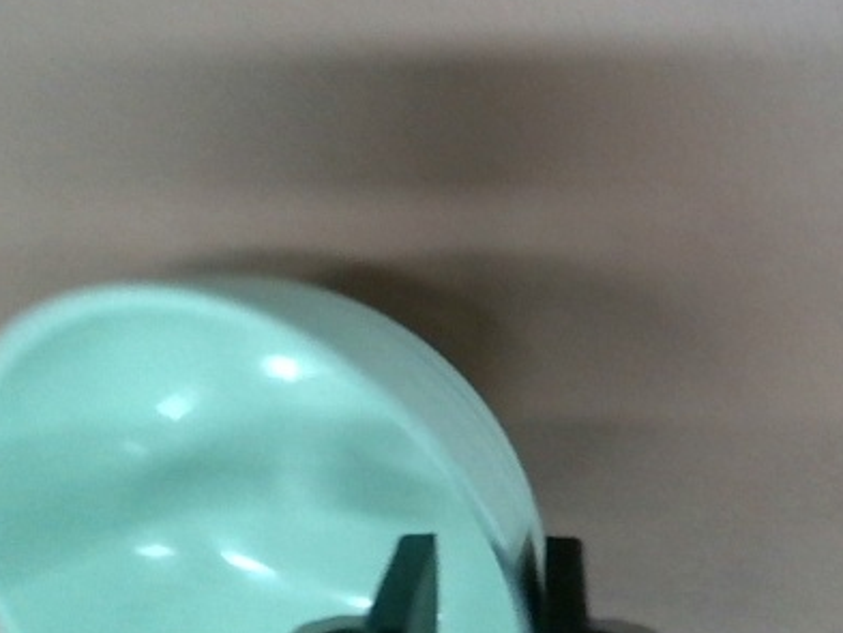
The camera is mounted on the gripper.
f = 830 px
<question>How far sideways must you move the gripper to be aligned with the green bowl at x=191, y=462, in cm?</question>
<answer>Left 7.5 centimeters.</answer>
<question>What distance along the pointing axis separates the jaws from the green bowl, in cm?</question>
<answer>3.9 centimeters.</answer>
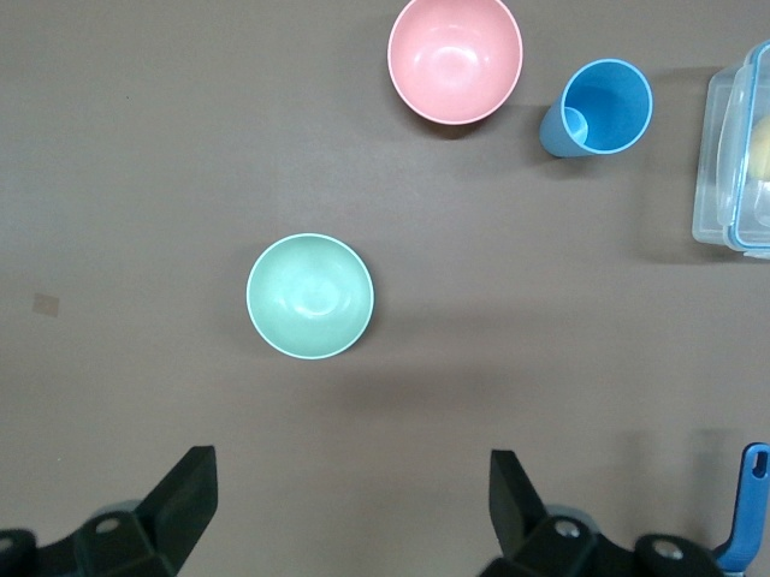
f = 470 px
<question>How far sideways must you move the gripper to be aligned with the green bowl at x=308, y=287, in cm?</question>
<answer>Left 7.7 centimeters.</answer>
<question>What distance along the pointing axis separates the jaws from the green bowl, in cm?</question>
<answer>38.0 centimeters.</answer>
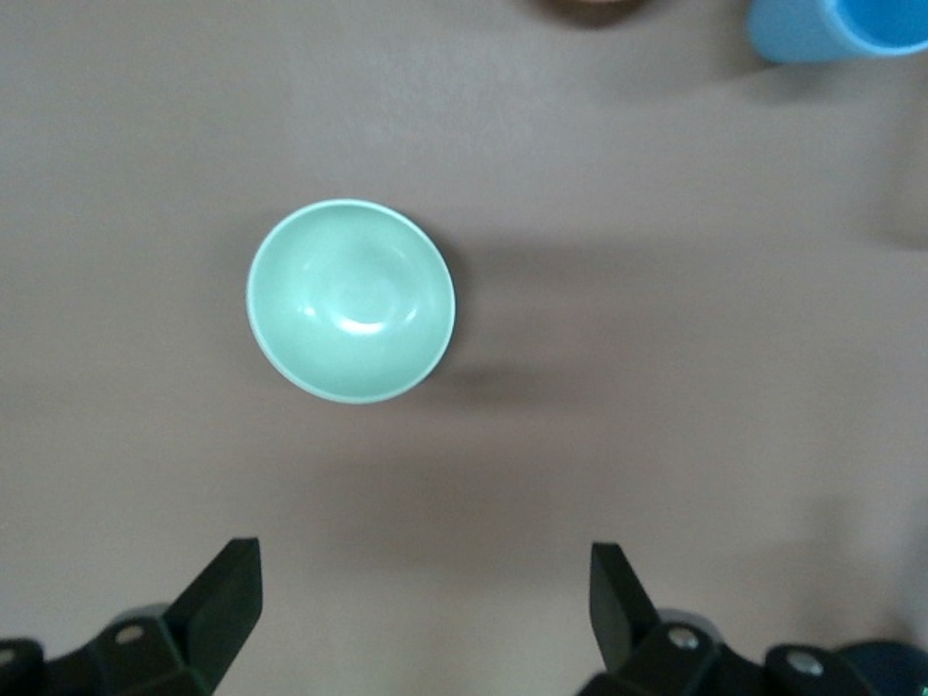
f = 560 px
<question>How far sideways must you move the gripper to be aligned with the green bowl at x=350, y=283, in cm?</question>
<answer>Left 7.2 centimeters.</answer>
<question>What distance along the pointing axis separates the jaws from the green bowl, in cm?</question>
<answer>25.3 centimeters.</answer>
